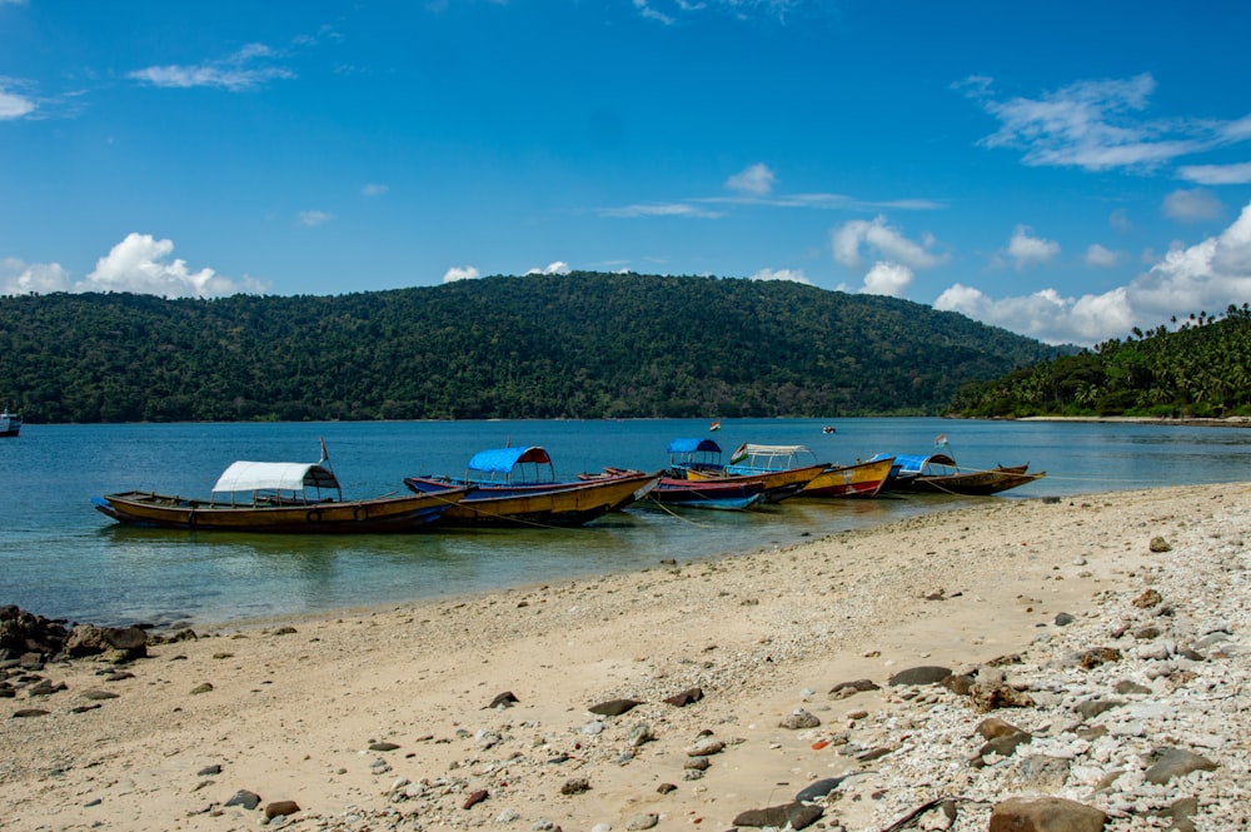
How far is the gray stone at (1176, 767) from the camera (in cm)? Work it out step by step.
Endpoints: (1145, 779), (1210, 760)
True size ≈ 36.6 cm
Apparent size = sqrt((1210 - 1145)^2 + (779 - 760)^2) = 68 px
Focal length ≈ 890 px
Distance from the camera = focal length * true size / apparent size = 890 * 36.6 / 68 = 479.0 cm
